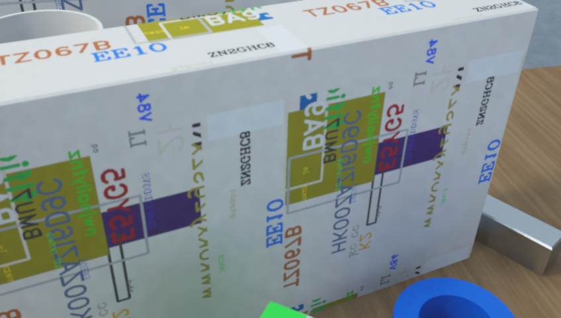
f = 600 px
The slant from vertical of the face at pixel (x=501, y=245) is 0 degrees.
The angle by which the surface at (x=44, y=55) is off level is 0 degrees.
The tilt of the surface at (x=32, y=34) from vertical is 0 degrees.
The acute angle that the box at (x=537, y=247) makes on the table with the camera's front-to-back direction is 46 degrees.
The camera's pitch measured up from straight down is 55 degrees.
